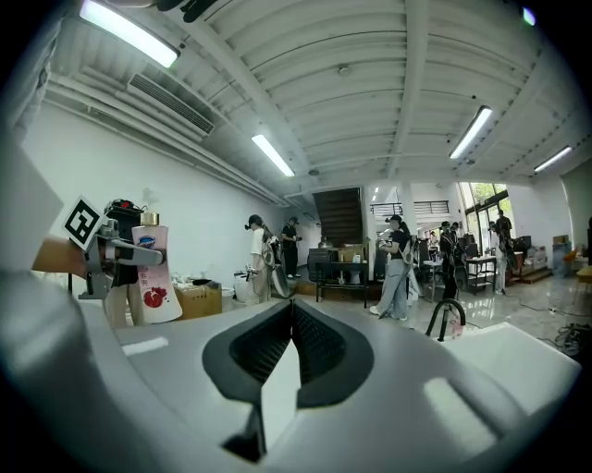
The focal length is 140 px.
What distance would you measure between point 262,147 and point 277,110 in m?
0.519

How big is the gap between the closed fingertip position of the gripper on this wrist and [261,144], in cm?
201.2

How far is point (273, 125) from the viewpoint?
168.1cm

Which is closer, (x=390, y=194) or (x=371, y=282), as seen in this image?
(x=371, y=282)

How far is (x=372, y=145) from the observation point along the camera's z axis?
1.982 m

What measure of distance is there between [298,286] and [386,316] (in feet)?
6.284

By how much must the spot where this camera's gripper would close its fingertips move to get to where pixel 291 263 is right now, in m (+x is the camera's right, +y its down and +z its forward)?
(-0.058, 0.871, 3.727)

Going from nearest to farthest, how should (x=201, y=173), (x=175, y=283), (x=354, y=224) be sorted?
(x=175, y=283) < (x=201, y=173) < (x=354, y=224)

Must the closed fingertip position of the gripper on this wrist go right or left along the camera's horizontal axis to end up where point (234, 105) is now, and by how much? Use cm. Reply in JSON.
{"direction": "left", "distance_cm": 72.4}

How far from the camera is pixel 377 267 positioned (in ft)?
8.837

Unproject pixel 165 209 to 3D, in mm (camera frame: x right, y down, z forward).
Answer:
(-1870, -309, 1599)

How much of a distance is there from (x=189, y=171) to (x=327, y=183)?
283.9 centimetres

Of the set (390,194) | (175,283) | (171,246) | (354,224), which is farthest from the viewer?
(390,194)

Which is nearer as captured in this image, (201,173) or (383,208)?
(201,173)

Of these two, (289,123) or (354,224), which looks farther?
(354,224)

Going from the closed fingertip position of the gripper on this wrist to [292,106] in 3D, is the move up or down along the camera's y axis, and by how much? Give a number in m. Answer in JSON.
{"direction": "up", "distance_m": 1.575}

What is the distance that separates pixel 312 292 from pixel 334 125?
3.148 m

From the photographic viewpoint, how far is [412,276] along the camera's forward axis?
1892mm

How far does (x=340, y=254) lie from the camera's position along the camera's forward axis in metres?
2.809

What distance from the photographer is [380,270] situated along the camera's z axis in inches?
104.90

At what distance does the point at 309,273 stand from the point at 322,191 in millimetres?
2068

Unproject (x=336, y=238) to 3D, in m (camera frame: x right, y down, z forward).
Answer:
(1.378, 0.271, 4.483)

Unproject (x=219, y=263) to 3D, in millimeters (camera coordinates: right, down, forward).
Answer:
(-1406, 629, 2436)

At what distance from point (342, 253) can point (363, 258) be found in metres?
0.441

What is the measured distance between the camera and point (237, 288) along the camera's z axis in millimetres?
2595

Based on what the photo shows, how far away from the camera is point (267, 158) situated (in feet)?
8.071

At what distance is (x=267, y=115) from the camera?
1.427 m
